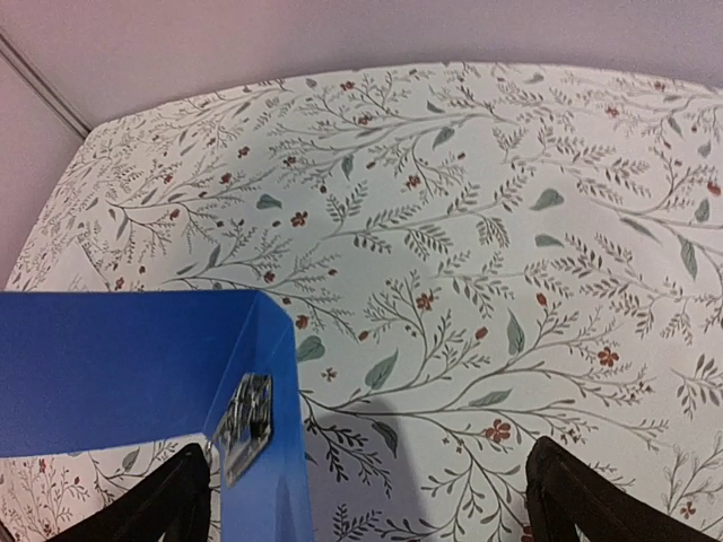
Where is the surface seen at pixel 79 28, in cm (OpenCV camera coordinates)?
(-46.2, -39.1, 42.3)

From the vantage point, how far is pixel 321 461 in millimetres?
244

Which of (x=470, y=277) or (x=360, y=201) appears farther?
(x=360, y=201)

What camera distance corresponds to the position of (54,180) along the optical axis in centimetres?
61.8

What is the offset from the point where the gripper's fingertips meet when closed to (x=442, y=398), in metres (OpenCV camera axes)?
(0.051, 0.033, 0.150)

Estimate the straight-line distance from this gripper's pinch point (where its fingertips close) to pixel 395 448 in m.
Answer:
0.158

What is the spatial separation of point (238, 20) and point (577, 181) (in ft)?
1.439

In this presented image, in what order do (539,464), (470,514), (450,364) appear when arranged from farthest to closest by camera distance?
1. (450,364)
2. (470,514)
3. (539,464)

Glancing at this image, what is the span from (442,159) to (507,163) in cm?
5.9

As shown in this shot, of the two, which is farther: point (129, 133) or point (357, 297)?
point (129, 133)

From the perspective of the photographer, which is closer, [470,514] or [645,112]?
[470,514]

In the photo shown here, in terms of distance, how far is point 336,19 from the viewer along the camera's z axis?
39.0 centimetres

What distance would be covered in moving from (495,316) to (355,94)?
0.300 meters

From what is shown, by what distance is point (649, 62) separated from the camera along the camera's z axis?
313 mm

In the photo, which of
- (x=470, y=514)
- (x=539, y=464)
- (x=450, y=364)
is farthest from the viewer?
(x=450, y=364)

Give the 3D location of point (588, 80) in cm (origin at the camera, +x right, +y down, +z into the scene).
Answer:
(24.4, -20.4, 33.5)

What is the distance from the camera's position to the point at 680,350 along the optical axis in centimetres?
20.3

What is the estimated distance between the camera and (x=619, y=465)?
0.186 meters

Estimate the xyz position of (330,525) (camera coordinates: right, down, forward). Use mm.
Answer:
(-22, 173, 220)

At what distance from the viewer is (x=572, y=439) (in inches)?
8.06

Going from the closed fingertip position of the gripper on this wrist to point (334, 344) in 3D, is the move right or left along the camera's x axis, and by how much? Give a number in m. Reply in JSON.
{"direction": "left", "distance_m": 0.022}

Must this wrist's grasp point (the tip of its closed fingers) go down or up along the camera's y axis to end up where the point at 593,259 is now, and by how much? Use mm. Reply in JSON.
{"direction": "up", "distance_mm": 60}

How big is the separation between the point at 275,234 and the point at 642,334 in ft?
1.031

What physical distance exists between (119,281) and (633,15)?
645 mm

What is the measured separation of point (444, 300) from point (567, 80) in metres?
0.286

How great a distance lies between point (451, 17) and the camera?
35.5cm

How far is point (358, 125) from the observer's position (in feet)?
1.264
